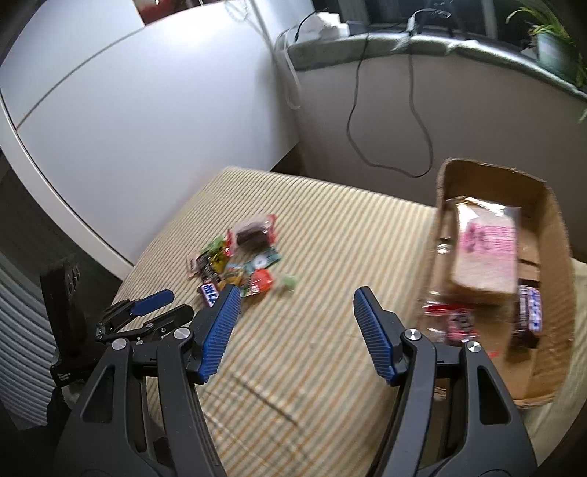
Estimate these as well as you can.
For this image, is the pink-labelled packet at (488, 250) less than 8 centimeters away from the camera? No.
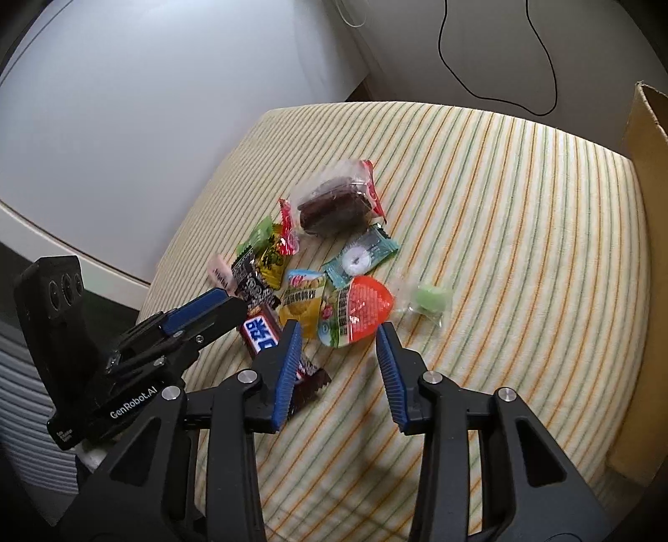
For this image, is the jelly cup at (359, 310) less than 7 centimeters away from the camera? No.
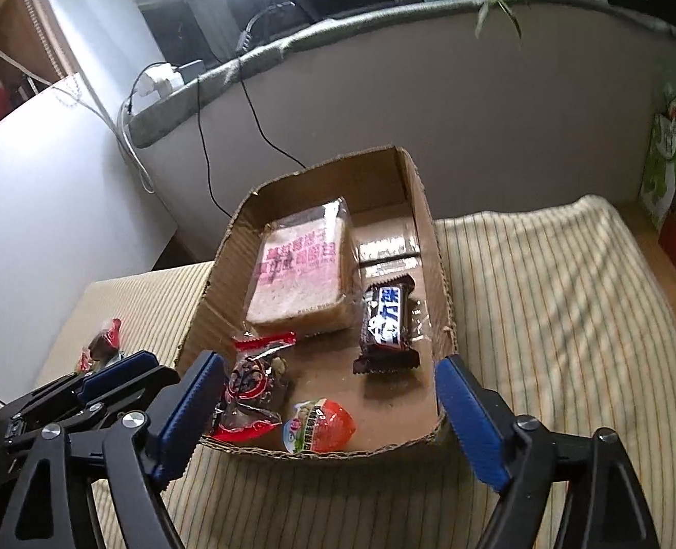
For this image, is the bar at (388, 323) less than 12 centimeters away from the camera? No.
